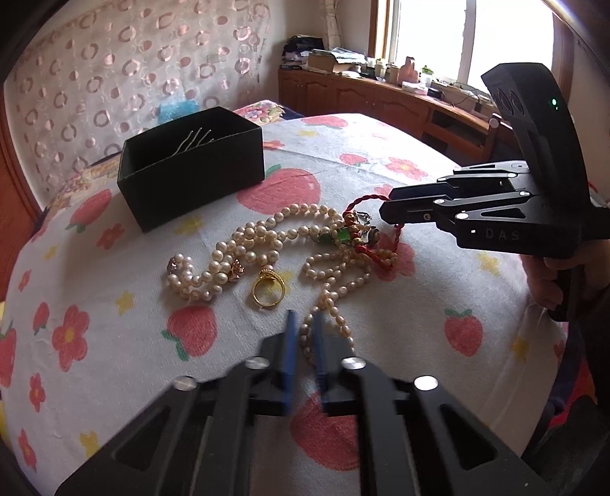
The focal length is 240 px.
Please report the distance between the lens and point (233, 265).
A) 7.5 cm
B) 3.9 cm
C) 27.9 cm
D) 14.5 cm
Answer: D) 14.5 cm
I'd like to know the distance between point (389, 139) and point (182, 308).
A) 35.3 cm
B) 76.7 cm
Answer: A) 35.3 cm
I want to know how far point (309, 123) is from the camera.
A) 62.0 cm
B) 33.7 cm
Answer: B) 33.7 cm
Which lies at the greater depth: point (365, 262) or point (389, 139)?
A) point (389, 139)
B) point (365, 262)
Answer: A) point (389, 139)
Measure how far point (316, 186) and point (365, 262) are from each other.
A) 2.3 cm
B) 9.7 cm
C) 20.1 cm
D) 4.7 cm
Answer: B) 9.7 cm
